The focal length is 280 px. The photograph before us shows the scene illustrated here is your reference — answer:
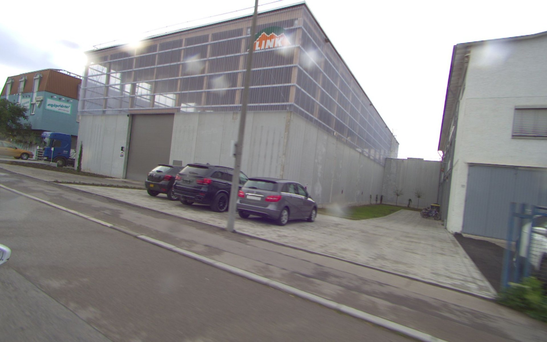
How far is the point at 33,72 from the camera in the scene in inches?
1538

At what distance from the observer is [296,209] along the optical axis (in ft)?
33.0

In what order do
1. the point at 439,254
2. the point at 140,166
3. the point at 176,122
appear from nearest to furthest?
the point at 439,254
the point at 176,122
the point at 140,166

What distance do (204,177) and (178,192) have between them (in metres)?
1.17

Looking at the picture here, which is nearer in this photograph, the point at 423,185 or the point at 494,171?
the point at 494,171

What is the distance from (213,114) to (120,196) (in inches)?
468

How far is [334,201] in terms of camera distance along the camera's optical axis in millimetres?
27362

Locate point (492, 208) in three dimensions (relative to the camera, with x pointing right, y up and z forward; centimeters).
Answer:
(1063, -140, 1374)

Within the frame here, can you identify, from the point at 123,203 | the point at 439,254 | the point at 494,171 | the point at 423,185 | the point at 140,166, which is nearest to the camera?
the point at 439,254

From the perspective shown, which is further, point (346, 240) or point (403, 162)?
point (403, 162)

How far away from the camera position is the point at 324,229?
387 inches

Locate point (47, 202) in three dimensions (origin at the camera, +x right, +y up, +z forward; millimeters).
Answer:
(-6539, -653, 8099)

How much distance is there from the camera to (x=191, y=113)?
888 inches

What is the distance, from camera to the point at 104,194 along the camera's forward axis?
1072 centimetres

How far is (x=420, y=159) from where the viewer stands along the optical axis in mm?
51640

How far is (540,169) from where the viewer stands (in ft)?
42.6

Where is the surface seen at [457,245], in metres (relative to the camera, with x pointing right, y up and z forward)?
(6.82, -2.40, 10.46)

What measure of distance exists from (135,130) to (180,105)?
20.6 ft

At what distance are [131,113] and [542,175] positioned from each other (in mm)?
29769

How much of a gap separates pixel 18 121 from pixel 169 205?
39308 millimetres

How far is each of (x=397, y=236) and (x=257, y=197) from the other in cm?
570

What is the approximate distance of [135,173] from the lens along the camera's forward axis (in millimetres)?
26266

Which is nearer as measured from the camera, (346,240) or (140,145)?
(346,240)
